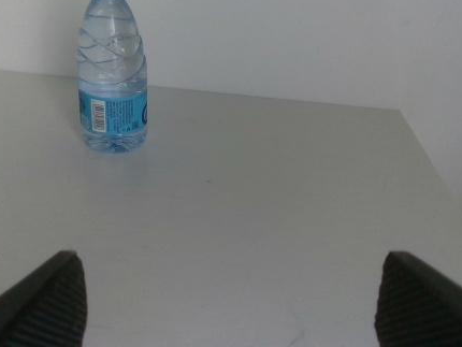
What's the approach-axis offset to the bottle @ (x=110, y=56) from the fingertips (mm)? Tell me briefly. -> About 351 millimetres.
What is the lateral distance, with direction, from the gripper tips to the bottle @ (x=110, y=56) (mm)? Tell me briefly. -> That's 99 millimetres to the left.
